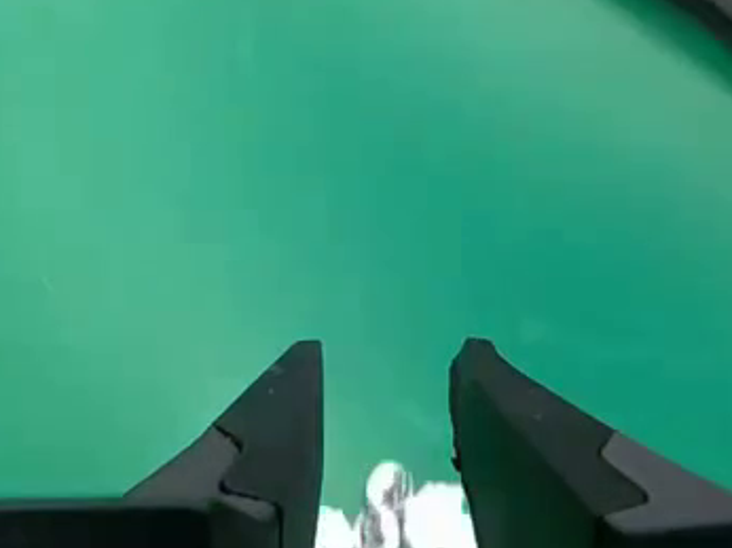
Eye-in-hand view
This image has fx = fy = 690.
- fingertips to the lone white figurine at <390, 521> along approach axis: 6.1 cm.
- Cam-frame gripper up/down to face the lone white figurine at <390, 521>: Down.
